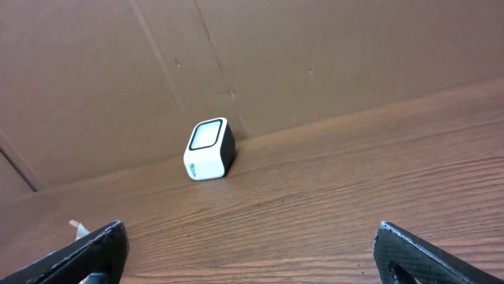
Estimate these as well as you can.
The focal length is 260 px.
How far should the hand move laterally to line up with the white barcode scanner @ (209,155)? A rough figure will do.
3 inches to the left
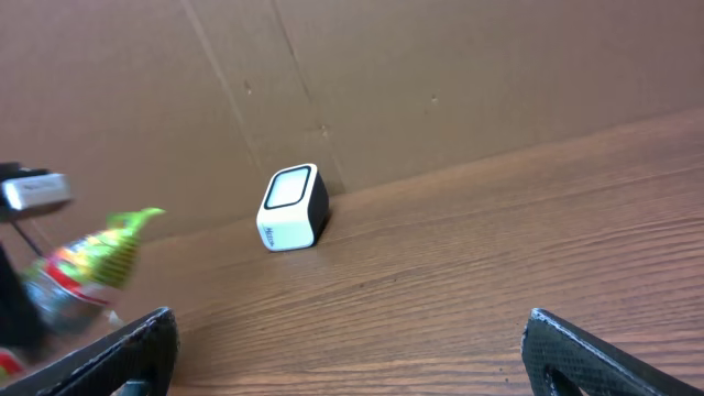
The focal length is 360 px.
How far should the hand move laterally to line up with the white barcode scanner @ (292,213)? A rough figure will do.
3 inches to the left
